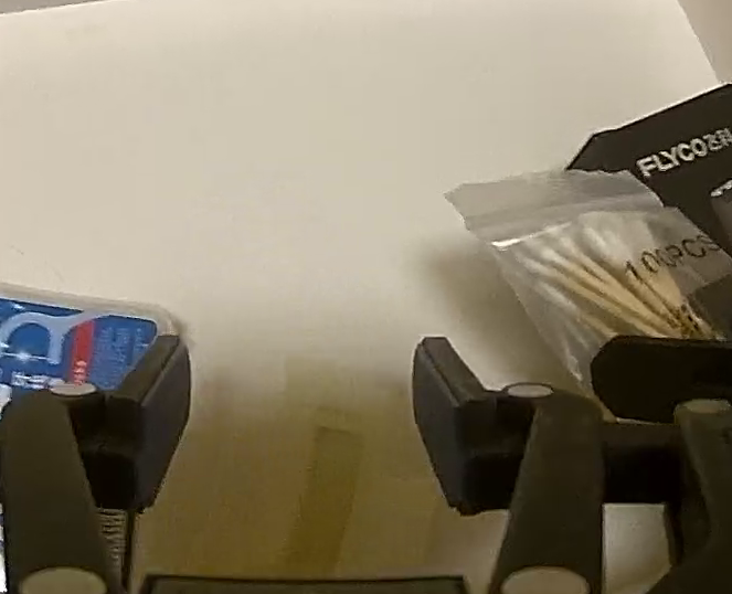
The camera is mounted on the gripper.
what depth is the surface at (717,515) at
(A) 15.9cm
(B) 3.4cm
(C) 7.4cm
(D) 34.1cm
(C)
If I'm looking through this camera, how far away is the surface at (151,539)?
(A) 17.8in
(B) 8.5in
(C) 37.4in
(B)
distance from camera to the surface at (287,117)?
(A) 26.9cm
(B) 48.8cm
(A)
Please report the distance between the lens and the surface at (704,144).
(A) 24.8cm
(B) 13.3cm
(A)
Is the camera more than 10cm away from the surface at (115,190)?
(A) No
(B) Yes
(B)
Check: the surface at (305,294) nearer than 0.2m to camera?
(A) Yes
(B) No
(B)
